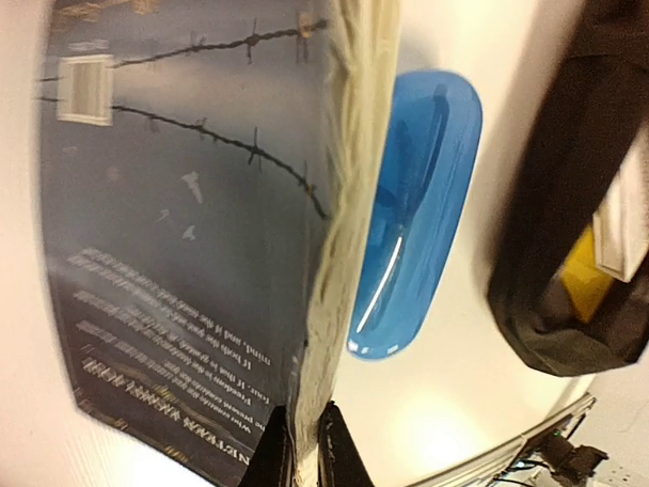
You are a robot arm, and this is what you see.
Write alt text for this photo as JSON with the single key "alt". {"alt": "A gripper at a book with barbed wire on its cover, near a glossy blue case and a black pouch on a white surface."}
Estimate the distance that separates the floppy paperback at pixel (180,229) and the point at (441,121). Close to 13.0 cm.
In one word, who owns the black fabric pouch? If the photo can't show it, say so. Unknown
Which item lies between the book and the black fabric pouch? A shiny blue case lies between the book and the black pouch.
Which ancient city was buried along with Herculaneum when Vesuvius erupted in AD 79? Pompeii
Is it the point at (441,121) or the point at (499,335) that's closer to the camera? Going with the point at (441,121).
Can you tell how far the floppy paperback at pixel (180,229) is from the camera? 15.9 cm.
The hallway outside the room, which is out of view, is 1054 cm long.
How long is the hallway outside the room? The hallway outside the room is 1054 cm long.
